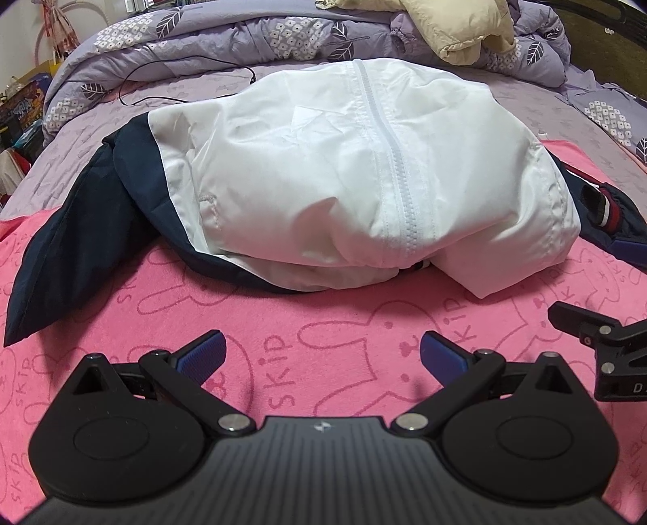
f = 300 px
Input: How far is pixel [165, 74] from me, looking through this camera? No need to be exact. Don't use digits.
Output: six hundred one millimetres
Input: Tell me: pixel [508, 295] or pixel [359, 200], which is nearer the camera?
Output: pixel [359, 200]
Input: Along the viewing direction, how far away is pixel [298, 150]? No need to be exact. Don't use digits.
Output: one hundred seventy millimetres
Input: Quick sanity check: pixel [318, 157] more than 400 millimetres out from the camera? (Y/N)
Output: N
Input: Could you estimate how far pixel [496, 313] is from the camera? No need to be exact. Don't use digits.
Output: two hundred eleven millimetres
